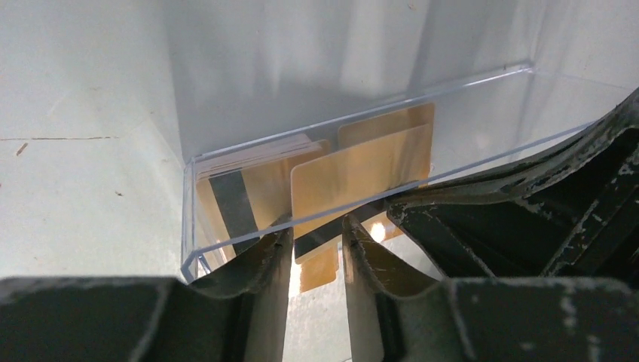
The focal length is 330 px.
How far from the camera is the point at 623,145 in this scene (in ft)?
0.255

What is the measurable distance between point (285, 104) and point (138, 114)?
59 millimetres

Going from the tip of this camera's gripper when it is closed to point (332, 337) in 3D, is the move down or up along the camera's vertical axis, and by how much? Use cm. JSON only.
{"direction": "down", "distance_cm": 10.4}

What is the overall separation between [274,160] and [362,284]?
72 mm

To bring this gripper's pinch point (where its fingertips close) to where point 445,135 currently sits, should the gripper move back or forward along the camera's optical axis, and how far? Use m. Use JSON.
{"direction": "forward", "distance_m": 0.036}

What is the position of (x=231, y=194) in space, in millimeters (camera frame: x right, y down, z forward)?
(-37, 5, 132)

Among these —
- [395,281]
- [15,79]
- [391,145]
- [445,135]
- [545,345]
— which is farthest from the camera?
[445,135]

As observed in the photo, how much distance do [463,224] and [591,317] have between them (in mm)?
105

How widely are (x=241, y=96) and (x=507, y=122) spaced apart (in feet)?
0.525

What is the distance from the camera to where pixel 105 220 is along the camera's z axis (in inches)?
5.57

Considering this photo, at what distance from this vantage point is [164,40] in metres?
0.115

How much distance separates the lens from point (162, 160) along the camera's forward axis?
137mm

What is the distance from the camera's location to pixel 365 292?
0.073 meters

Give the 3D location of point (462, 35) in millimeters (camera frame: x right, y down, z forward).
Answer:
(68, -71, 155)

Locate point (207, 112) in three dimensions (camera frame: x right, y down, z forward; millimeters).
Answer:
(-47, -28, 133)

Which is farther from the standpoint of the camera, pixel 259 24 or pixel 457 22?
pixel 457 22

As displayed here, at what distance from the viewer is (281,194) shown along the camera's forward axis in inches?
5.50

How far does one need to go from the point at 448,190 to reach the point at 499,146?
8.4 cm

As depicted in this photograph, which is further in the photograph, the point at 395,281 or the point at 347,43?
the point at 347,43

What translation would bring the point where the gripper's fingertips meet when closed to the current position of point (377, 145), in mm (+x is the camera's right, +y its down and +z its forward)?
(28, -36, 6)

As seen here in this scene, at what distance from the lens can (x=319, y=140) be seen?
15.4 centimetres

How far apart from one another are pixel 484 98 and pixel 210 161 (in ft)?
0.491

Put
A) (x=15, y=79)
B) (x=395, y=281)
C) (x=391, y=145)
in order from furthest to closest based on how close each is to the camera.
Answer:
(x=391, y=145)
(x=15, y=79)
(x=395, y=281)

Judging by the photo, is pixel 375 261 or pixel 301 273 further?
pixel 301 273

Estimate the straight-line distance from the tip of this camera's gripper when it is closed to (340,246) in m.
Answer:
0.028

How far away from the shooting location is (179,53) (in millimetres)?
119

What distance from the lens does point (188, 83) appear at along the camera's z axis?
125 millimetres
